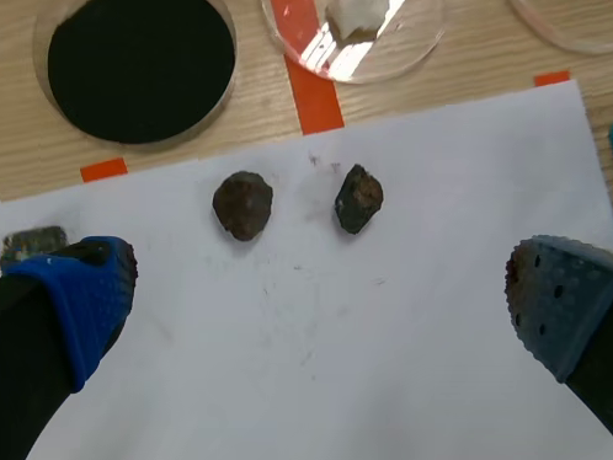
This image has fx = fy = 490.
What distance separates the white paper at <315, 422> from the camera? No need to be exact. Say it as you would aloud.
twenty-one centimetres
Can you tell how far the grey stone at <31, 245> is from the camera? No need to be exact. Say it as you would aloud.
nineteen centimetres
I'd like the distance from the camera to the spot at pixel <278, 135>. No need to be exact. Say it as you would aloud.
twenty-three centimetres
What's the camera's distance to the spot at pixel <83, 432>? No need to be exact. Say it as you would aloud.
twenty centimetres
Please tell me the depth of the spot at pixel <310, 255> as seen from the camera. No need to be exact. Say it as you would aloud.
twenty-two centimetres
